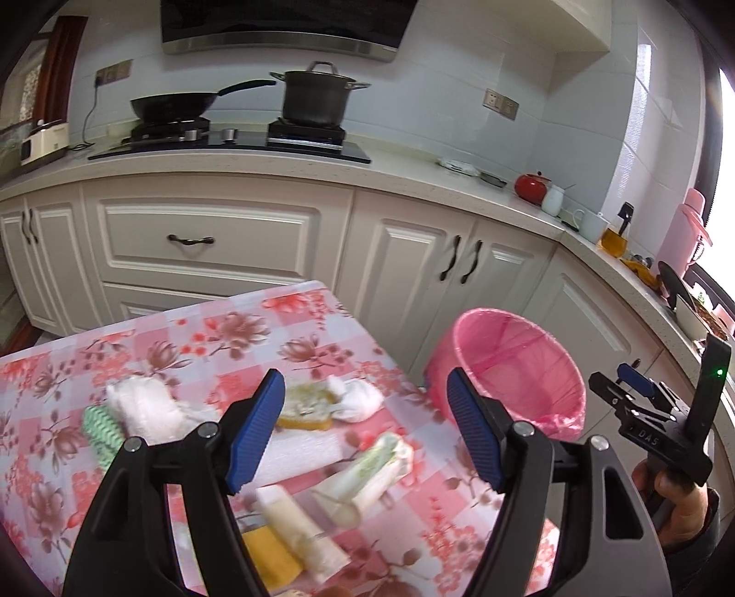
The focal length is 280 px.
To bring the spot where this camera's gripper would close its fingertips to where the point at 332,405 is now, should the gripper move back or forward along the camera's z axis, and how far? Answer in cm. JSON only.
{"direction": "forward", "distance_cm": 14.3}

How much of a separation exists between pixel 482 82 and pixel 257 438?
1.341 m

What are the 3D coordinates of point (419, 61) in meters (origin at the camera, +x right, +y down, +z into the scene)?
(0.207, -0.940, 0.795)

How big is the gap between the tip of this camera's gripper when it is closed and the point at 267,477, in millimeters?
148

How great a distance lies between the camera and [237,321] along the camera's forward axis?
393 mm

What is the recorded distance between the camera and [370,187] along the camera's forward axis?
53.5cm

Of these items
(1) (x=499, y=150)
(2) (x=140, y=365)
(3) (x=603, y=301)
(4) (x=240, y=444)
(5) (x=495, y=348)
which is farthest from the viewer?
(1) (x=499, y=150)

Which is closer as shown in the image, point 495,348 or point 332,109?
point 495,348

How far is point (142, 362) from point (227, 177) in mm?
401

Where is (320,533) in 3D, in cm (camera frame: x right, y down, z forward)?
(-3.7, 18.8, 17.1)

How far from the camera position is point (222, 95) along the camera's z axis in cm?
57.6

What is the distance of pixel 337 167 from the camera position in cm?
50.3

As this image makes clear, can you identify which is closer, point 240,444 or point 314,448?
point 240,444

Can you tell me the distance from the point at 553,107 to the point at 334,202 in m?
1.164

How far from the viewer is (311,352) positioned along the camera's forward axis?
379 millimetres

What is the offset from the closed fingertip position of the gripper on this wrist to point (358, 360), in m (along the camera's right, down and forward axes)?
(-0.011, 0.046, 0.255)

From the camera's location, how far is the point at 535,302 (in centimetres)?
77.5

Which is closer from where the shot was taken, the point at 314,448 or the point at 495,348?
the point at 314,448

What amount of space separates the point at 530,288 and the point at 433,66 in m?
0.921

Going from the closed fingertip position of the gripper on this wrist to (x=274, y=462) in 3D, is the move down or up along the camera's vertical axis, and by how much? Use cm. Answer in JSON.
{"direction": "down", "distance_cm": 9.7}

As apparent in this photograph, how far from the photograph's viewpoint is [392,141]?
100.8 cm

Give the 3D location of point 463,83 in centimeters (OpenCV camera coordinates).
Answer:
(40.1, -89.9, 85.4)

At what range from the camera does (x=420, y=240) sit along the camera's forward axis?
65.4cm

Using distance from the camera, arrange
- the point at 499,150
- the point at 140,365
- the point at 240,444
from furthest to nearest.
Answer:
1. the point at 499,150
2. the point at 140,365
3. the point at 240,444

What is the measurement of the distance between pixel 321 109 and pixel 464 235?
507mm

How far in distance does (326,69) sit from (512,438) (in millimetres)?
907

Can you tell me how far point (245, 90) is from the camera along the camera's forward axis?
79.7 cm
